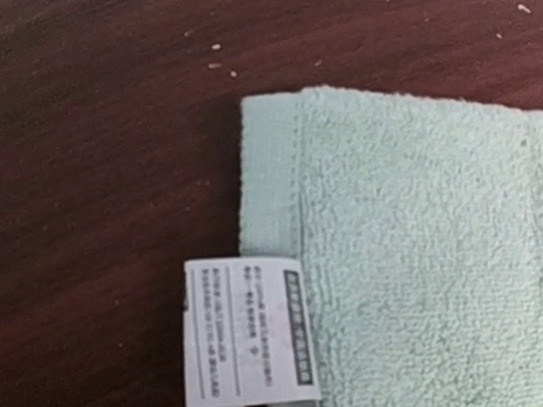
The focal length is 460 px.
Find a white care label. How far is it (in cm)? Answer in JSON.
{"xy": [248, 332], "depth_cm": 10.0}
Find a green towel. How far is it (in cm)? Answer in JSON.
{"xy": [507, 314], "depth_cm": 11.7}
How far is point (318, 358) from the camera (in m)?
0.104
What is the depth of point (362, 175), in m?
0.121
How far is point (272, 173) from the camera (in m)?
0.116
